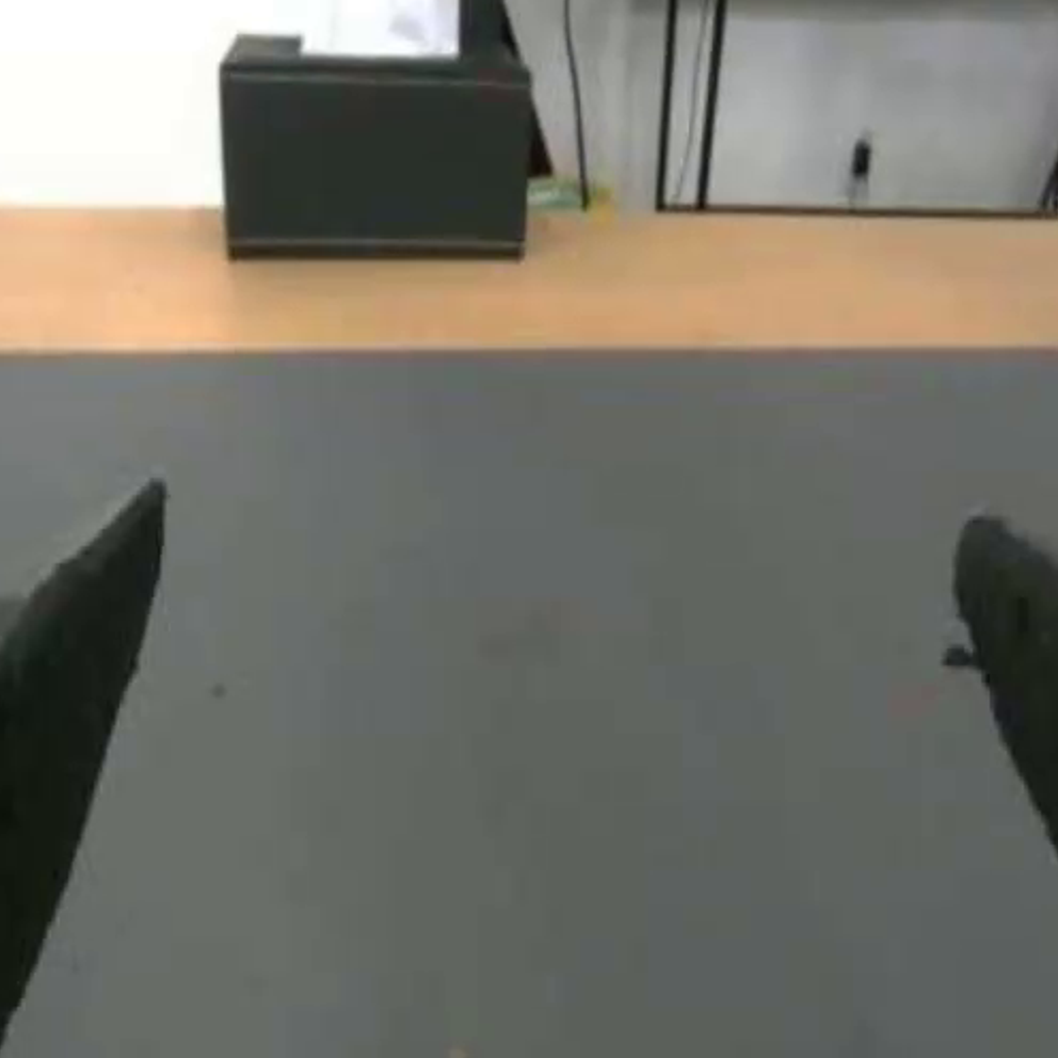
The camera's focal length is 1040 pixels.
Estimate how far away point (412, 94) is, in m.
0.677
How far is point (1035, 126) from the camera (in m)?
3.257
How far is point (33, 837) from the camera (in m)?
0.099
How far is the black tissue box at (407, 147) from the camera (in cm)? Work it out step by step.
Actual size ≈ 20.0 cm
Opposite edges: (225, 147), (527, 147)
Size in the image = 527 − 225 = 302 px
Depth = focal length × actual size / size in the image = 1040 × 20.0 / 302 = 68.9 cm
